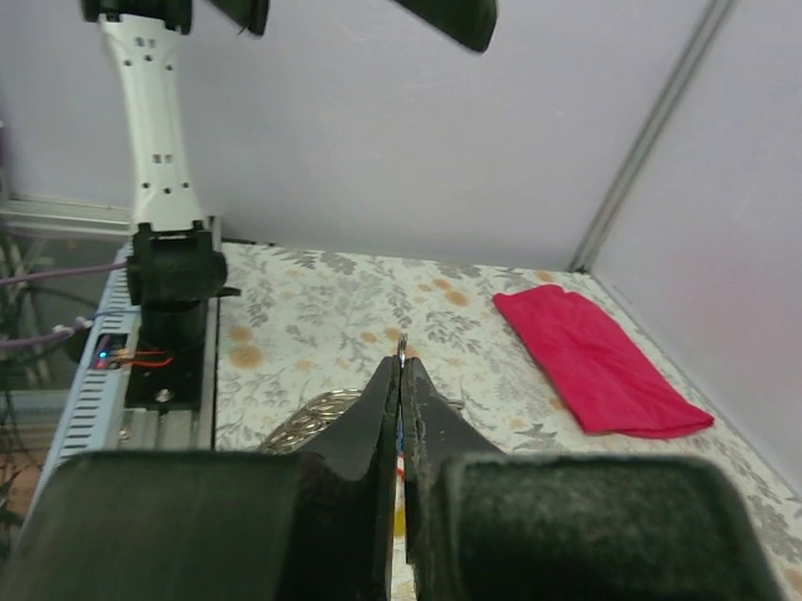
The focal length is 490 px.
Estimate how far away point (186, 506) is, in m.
0.03
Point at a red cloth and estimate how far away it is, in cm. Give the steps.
Position in the image: (614, 391)
Endpoints: (517, 294), (662, 437)
Size in pixels = √((662 - 517)² + (437 - 294)²) = 204 px
Real size ≈ 29.3 cm
Depth = focal length × real size / size in pixels = 490 × 29.3 / 204 = 70.4 cm
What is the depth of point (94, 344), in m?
0.52
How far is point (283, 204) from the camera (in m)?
0.81
